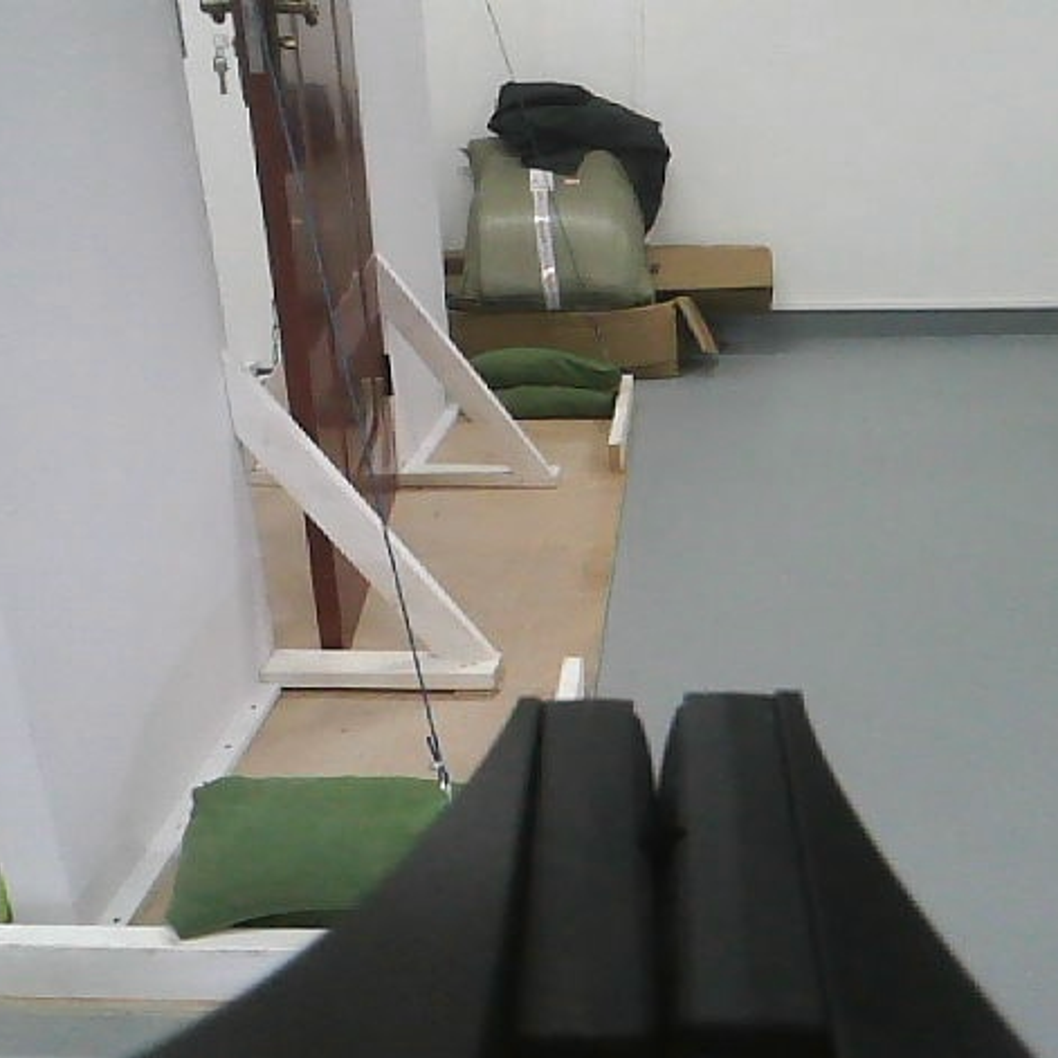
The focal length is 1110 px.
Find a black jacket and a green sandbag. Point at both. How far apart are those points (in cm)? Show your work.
Black jacket: pixel (569, 120), depth ≈ 367.3 cm
Green sandbag: pixel (290, 850), depth ≈ 123.2 cm
Gap across the image ≈ 162.5 cm
Depth gap = 367.3 - 123.2 = 244.1 cm
Straight-line distance = √(gap across the image² + depth gap²) = √(162.5² + 244.1²) = 293.2 cm
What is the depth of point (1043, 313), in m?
4.131
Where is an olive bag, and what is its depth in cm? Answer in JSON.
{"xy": [551, 227], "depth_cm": 355.0}
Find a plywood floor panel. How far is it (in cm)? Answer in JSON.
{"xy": [524, 562], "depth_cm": 232.7}
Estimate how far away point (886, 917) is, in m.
0.091
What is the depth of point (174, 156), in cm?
152.1
